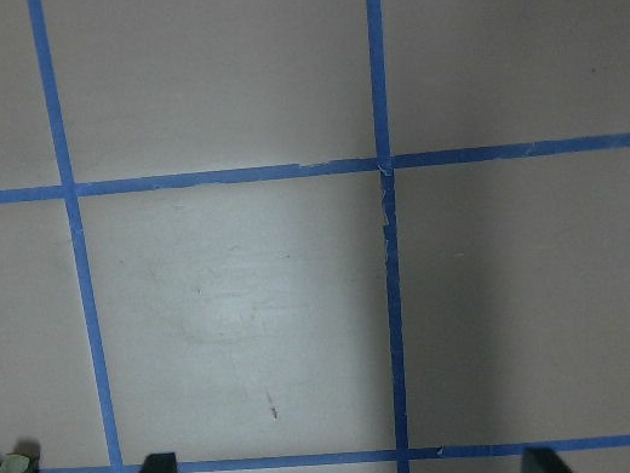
Q1. Say the depth of point [578, 108]. Report lengths in cm. Digits only.
A1. 41.2

Q2. Tell me the distance between point [356, 125] and point [521, 79]. Report lengths in cm. Digits only.
A2. 12.1

Q3. What's the camera depth reading for point [53, 229]? Report lengths in cm. Digits only.
A3. 43.4

Q4. Give me the range from the camera to point [356, 125]. Report lengths in cm. Digits only.
A4. 41.7

Q5. How far into the scene is point [327, 315], counting from the camera? Report lengths in cm. Digits only.
A5. 44.2

